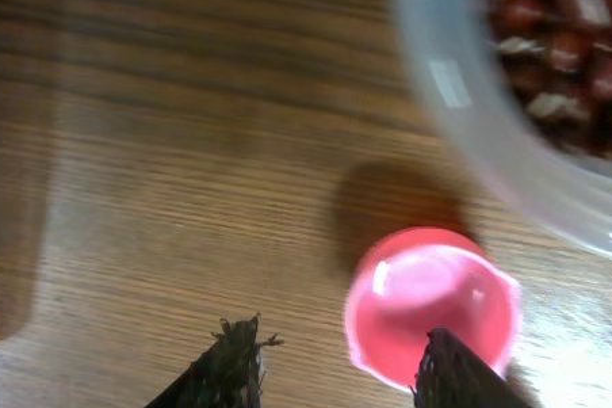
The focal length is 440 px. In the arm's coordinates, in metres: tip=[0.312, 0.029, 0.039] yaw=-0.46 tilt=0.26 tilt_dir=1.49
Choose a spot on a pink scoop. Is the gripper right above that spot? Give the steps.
Pink scoop: at (428, 285)
Where the gripper would land: (357, 278)
Offset right in the picture ≈ 0.021 m
Offset up in the picture ≈ -0.004 m
Picture right, in the arm's axes = (cos(yaw), sin(yaw)) = (cos(-0.46), sin(-0.46)) = (0.896, -0.444)
Picture up, in the arm's axes = (-sin(yaw), cos(yaw)) = (0.444, 0.896)
Move = offset right * picture right + offset up * picture up = 0.021 * (0.896, -0.444) + (-0.004) * (0.444, 0.896) = (0.017, -0.013) m
New position = tip + move = (0.312, 0.029) + (0.017, -0.013) = (0.329, 0.016) m
Length of the move = sqrt(0.017^2 + (-0.013)^2) = 0.021 m
Lined up (within 0.02 m)? 0.021 >= 0.02, so no
